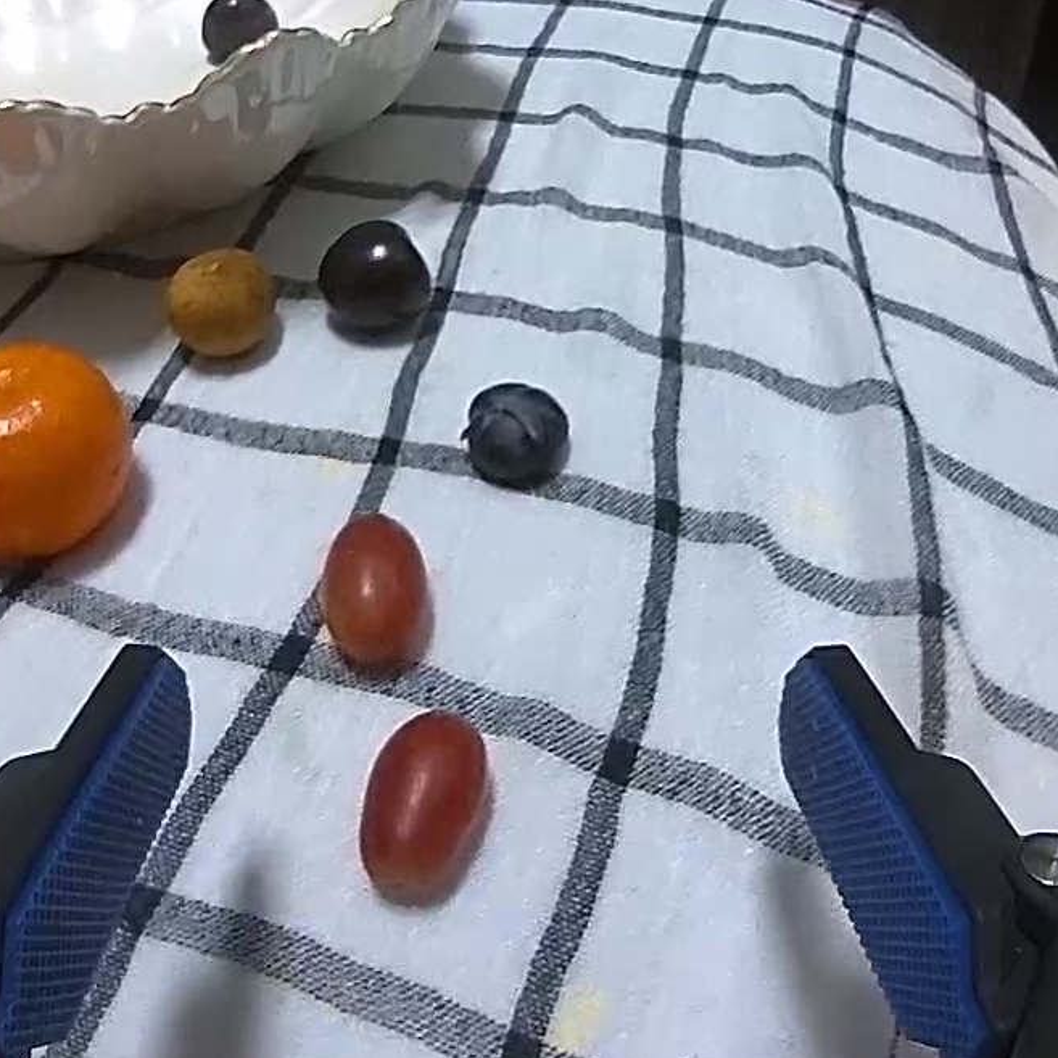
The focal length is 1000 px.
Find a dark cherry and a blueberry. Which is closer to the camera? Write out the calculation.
Dark cherry: at (376, 282), depth ≈ 23.0 cm
Blueberry: at (519, 433), depth ≈ 19.7 cm
Compare the depths: 19.7 < 23.0
Answer: blueberry
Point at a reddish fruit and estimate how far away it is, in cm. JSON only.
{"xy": [430, 776], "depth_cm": 13.8}
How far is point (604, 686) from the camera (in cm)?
16.5
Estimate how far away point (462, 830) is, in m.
0.136
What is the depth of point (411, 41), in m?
0.260
